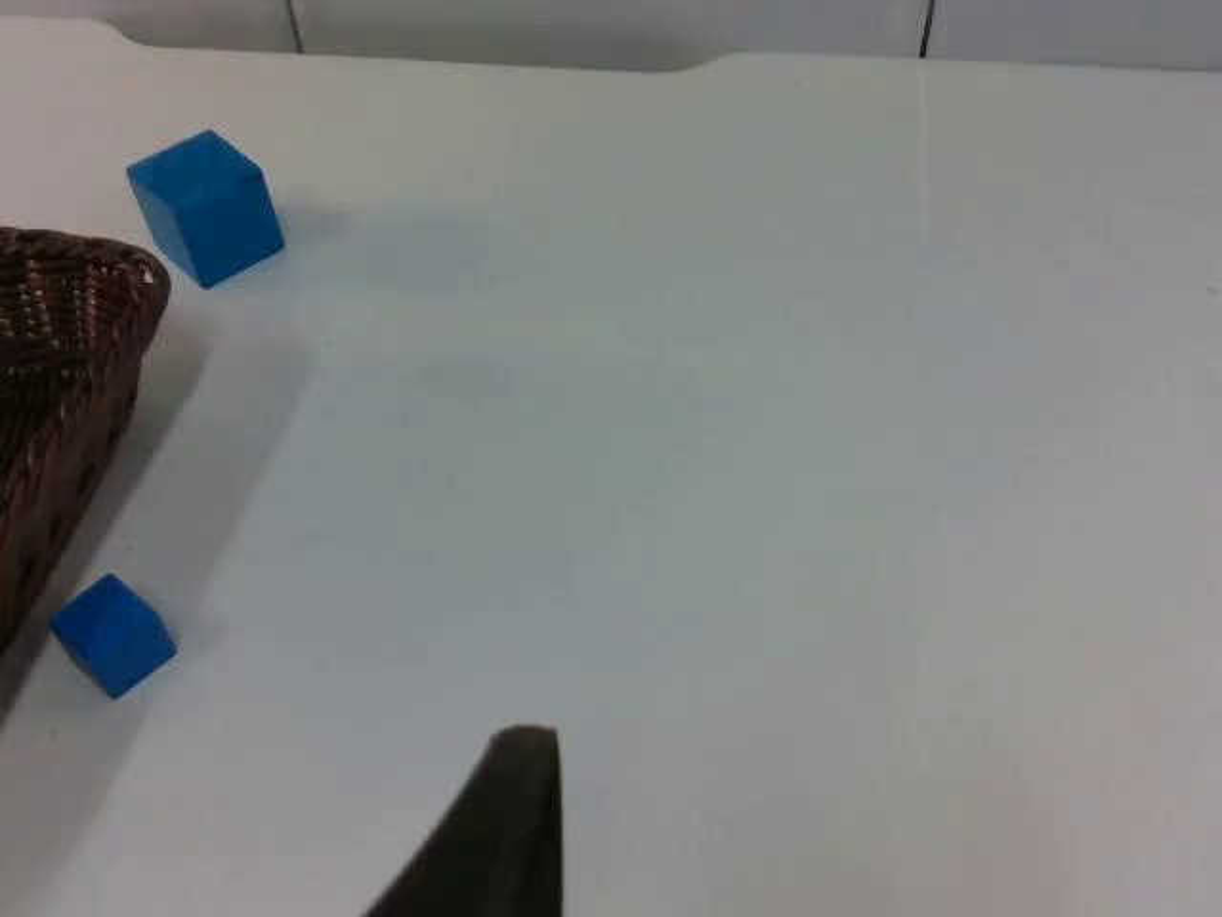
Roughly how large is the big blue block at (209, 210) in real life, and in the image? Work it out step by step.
Actual size ≈ 6.8 cm
Opposite edges: (179, 145), (238, 271)
Size in the image = √((238 − 179)² + (271 − 145)²) = 139 px
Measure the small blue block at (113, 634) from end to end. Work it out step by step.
Actual size ≈ 3.8 cm
Opposite edges: (82, 593), (144, 674)
Size in the image = √((144 − 82)² + (674 − 593)²) = 102 px
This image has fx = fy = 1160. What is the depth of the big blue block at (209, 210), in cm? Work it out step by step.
Depth = focal length × actual size / size in the image = 1160 × 6.8 / 139 = 56.7 cm
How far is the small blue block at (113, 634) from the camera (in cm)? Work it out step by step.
Depth = focal length × actual size / size in the image = 1160 × 3.8 / 102 = 43.2 cm
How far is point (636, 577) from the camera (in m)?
0.479
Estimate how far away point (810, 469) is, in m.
0.517
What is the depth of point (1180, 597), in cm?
47.0
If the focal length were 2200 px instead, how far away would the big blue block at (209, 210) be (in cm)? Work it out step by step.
Depth = focal length × actual size / size in the image = 2200 × 6.8 / 139 = 107.6 cm
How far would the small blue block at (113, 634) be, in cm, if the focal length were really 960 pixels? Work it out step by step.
Depth = focal length × actual size / size in the image = 960 × 3.8 / 102 = 35.8 cm
